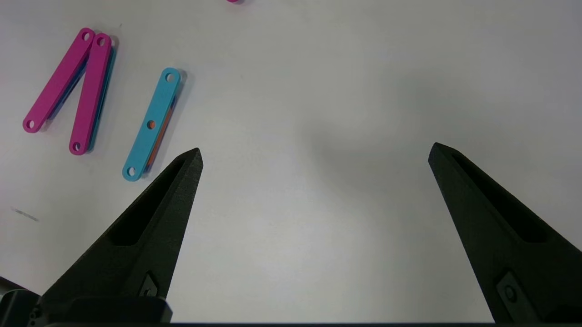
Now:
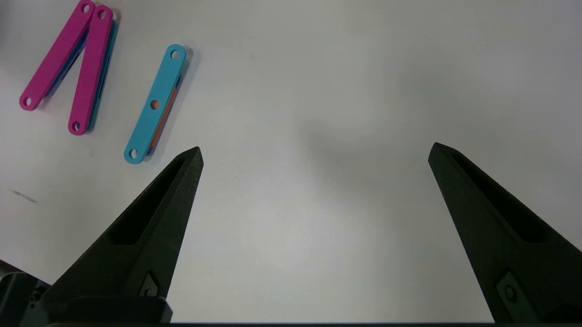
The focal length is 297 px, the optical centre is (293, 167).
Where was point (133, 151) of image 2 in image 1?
[131, 169]
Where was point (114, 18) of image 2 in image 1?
[113, 44]
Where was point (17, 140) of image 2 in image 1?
[19, 161]
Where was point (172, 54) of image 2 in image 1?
[166, 77]
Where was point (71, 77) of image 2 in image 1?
[71, 101]
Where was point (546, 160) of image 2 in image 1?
[518, 168]
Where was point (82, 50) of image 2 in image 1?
[83, 75]
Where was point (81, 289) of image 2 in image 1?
on the gripper
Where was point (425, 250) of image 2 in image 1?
[409, 257]
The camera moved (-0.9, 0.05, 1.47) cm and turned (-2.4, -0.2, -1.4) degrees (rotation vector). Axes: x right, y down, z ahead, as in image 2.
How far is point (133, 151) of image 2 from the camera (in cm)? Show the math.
Match in image 1: (131, 169)
Lens distortion: small
With the camera's turn undone = (131, 169) rotated by (2.4, 0.2, 1.4) degrees = (132, 153)
Disparity in y = 153 - 151 = 2 px, too small to triangulate
Depth ≈ 28.2 cm
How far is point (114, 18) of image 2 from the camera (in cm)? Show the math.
Match in image 1: (113, 44)
Lens distortion: small
With the camera's turn undone = (113, 44) rotated by (2.4, 0.2, 1.4) degrees = (114, 25)
Disparity in y = 25 - 18 = 7 px, too small to triangulate
Depth ≈ 29.6 cm
